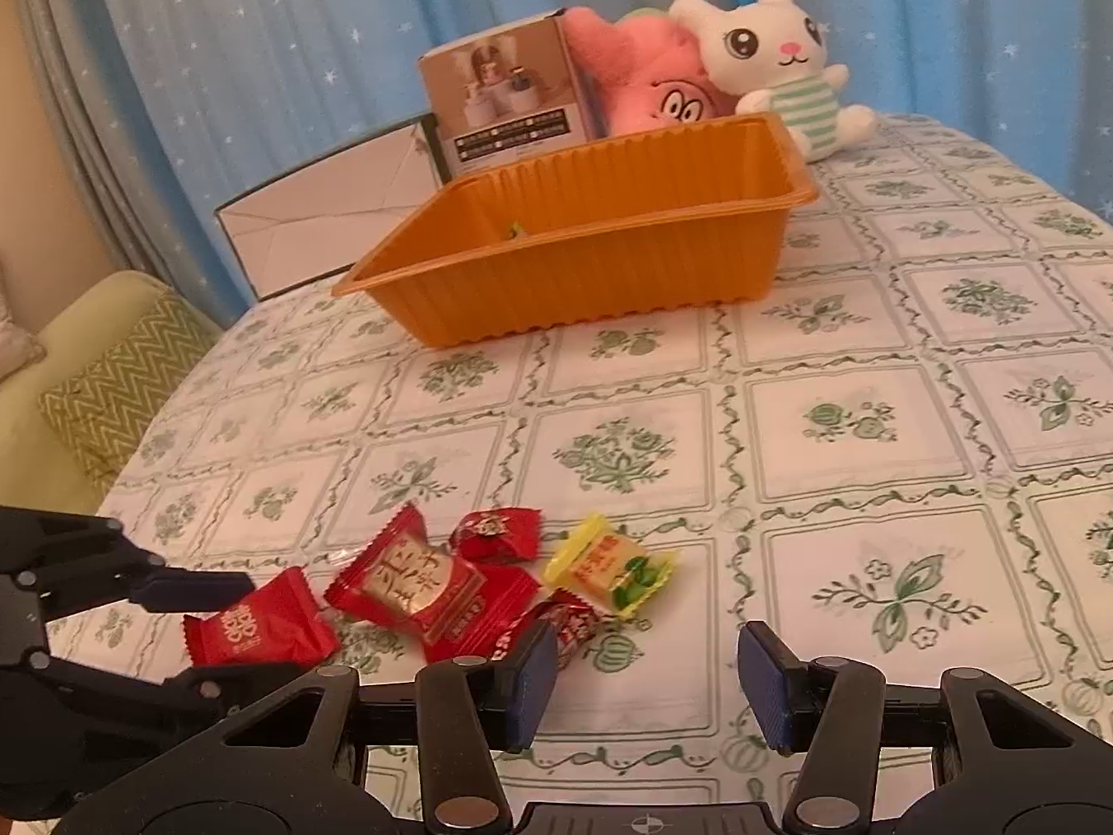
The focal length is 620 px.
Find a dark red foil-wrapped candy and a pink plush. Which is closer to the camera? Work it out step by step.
Dark red foil-wrapped candy: pixel (490, 536), depth ≈ 22.0 cm
Pink plush: pixel (645, 64), depth ≈ 46.0 cm
Comparison: 22.0 < 46.0
Closer to the camera: dark red foil-wrapped candy
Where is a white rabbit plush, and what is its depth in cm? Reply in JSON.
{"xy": [764, 53], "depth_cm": 41.1}
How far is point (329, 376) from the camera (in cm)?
38.8
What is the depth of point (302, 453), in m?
0.330
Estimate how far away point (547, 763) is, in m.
0.171
